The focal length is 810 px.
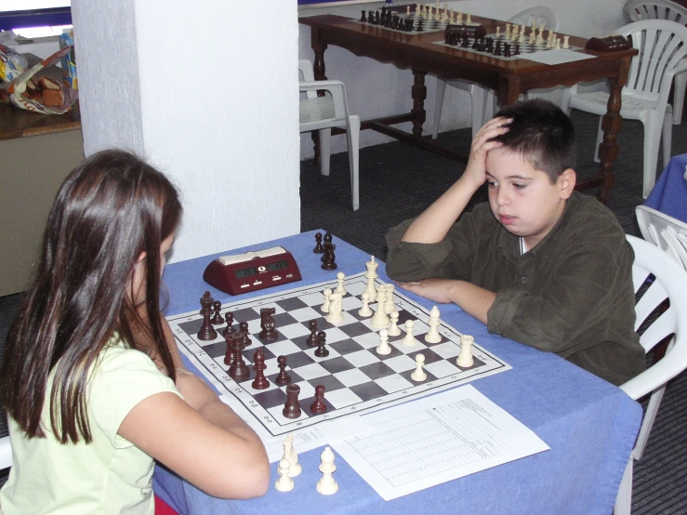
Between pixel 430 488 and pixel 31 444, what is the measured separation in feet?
1.98

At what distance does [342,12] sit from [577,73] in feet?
5.91

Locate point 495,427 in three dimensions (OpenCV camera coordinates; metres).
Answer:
(0.24, 0.26, 1.27)

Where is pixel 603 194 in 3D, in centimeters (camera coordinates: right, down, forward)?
(143, -34, 446)

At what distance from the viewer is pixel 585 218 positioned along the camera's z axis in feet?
5.63

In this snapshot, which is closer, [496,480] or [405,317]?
[496,480]

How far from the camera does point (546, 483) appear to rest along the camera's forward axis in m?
1.30

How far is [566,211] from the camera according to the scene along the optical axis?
1.78m

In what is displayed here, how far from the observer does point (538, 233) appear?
1783 mm

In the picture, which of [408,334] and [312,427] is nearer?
[312,427]

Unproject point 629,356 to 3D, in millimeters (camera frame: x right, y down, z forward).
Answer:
(603, 209, 1714)

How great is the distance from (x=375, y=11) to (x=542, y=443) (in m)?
4.27

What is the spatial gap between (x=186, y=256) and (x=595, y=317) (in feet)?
3.77

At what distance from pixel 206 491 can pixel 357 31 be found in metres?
3.77

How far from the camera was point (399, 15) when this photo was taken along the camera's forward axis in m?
4.77

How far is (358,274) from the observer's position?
188cm

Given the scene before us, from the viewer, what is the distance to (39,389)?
1.15 meters

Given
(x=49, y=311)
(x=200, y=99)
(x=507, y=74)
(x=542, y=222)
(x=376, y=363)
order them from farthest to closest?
(x=507, y=74) → (x=200, y=99) → (x=542, y=222) → (x=376, y=363) → (x=49, y=311)

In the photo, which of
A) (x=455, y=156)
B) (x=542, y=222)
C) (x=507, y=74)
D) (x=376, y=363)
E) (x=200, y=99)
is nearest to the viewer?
(x=376, y=363)

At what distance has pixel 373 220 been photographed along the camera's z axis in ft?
14.2

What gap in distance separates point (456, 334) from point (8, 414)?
82 centimetres

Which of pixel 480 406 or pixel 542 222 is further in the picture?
pixel 542 222

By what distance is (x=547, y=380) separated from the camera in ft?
4.65
